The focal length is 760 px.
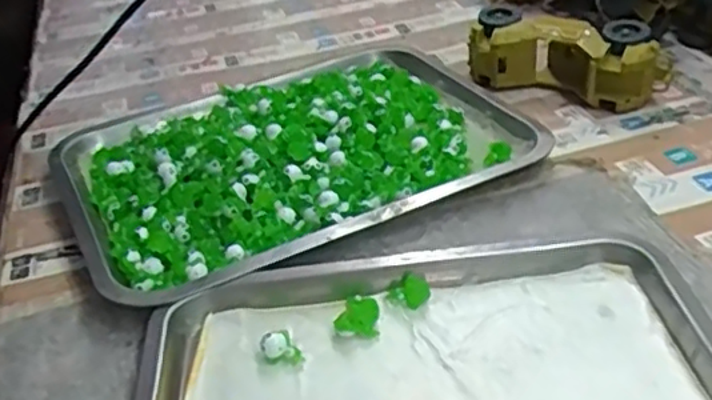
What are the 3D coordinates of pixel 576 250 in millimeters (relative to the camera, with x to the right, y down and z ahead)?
(137, 31, 470)

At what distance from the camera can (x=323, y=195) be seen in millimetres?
525

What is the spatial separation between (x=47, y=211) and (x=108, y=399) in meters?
0.23

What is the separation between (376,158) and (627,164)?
189mm

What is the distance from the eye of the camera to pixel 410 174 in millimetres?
554

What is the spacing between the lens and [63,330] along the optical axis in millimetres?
475

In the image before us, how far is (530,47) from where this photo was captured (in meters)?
0.66

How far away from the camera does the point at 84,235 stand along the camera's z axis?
55.0 centimetres

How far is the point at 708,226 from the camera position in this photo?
0.51 meters

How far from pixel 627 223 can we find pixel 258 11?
0.53 meters

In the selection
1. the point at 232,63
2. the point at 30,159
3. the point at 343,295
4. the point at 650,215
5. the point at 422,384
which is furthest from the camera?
the point at 232,63

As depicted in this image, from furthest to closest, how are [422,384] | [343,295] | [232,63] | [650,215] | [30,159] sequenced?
[232,63], [30,159], [650,215], [343,295], [422,384]

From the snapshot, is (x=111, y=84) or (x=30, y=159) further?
(x=111, y=84)

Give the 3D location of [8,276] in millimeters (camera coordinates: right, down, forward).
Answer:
(-245, 54, 534)

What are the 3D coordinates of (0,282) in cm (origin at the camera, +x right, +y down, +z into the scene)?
(-24.8, 5.7, 52.9)

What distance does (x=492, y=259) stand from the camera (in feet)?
1.55

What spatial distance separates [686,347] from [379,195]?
0.732 feet

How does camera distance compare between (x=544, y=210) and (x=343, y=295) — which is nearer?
(x=343, y=295)

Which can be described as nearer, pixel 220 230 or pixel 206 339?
pixel 206 339

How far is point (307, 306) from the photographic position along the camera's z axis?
470mm

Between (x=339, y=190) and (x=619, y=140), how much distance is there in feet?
0.77

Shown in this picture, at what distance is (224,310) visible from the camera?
0.47 metres

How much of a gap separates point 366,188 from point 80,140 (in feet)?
0.89
